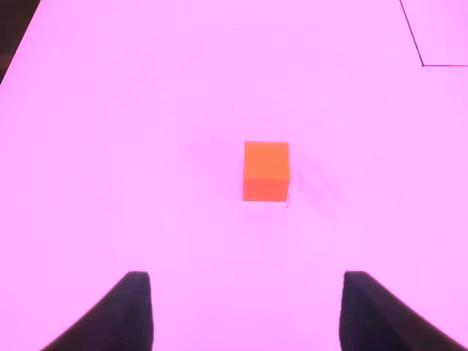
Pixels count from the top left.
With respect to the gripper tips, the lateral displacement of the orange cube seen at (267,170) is 2.8 centimetres to the right.
